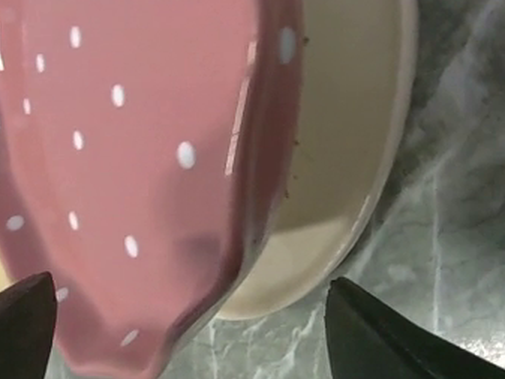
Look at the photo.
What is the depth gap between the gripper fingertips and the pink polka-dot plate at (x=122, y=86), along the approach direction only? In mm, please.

49

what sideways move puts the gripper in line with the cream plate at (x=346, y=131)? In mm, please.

right by 44

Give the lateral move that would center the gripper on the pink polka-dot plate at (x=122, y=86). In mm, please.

left by 19

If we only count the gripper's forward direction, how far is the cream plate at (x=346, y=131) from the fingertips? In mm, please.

43

